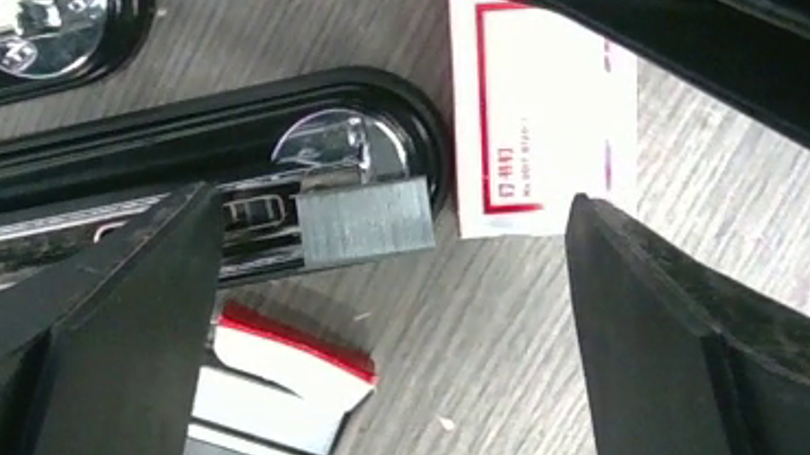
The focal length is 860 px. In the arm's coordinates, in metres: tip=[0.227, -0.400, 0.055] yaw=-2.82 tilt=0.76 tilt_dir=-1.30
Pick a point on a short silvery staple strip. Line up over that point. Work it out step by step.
Short silvery staple strip: at (366, 219)
Where the gripper would land: (388, 194)
Offset right in the image ≈ -0.003 m
Offset up in the image ≈ -0.004 m
Image right, in the arm's axes = (cos(yaw), sin(yaw)) = (cos(-2.82), sin(-2.82)) = (-0.949, -0.316)
Image up, in the arm's axes = (-sin(yaw), cos(yaw)) = (0.316, -0.949)
Move = offset right · image right + offset up · image up = -0.003 · (-0.949, -0.316) + (-0.004) · (0.316, -0.949) = (0.002, 0.005) m
Target = tip + move = (0.227, -0.400) + (0.002, 0.005) = (0.229, -0.395) m
Distance to move = √(0.002² + 0.005²) = 0.005 m
Lined up before moving (within 0.02 m)? 0.005 < 0.02, so yes
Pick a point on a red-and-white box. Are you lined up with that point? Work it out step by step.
Red-and-white box: at (544, 127)
Where the gripper would land: (388, 194)
Offset right in the image ≈ 0.031 m
Offset up in the image ≈ 0.012 m
Image right, in the arm's axes = (cos(yaw), sin(yaw)) = (cos(-2.82), sin(-2.82)) = (-0.949, -0.316)
Image up, in the arm's axes = (-sin(yaw), cos(yaw)) = (0.316, -0.949)
Move = offset right · image right + offset up · image up = 0.031 · (-0.949, -0.316) + 0.012 · (0.316, -0.949) = (-0.026, -0.021) m
Target = tip + move = (0.227, -0.400) + (-0.026, -0.021) = (0.201, -0.421) m
Distance to move = √((-0.026)² + (-0.021)²) = 0.033 m
Lined up (within 0.02 m)? 0.033 ≥ 0.02, so no
